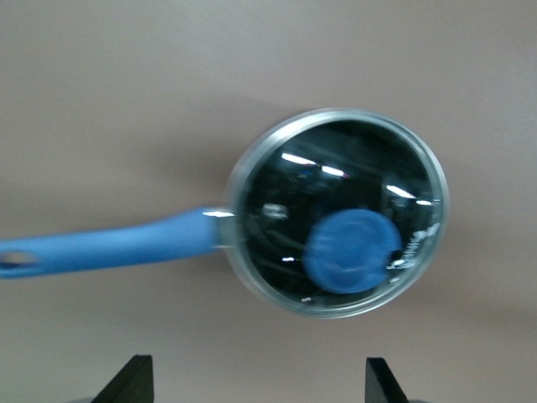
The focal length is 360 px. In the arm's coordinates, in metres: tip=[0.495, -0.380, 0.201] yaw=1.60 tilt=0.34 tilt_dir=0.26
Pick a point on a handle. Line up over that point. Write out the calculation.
Handle: at (186, 235)
Going straight down, the gripper lands at: (255, 240)
Error right in the image ~ -0.052 m
Error up in the image ~ 0.011 m
Image right, in the arm's axes = (cos(yaw), sin(yaw)) = (cos(1.60), sin(1.60)) = (-0.029, 1.000)
Image up, in the arm's axes = (-sin(yaw), cos(yaw)) = (-1.000, -0.029)
Move = error right * image right + error up * image up = -0.052 * (-0.029, 1.000) + 0.011 * (-1.000, -0.029) = (-0.009, -0.052) m
New position = tip + move = (0.495, -0.380) + (-0.009, -0.052) = (0.486, -0.432) m
Distance to move = sqrt((-0.009)**2 + (-0.052)**2) = 0.053 m
Lined up before moving (within 0.02 m)? 0.053 >= 0.02, so no
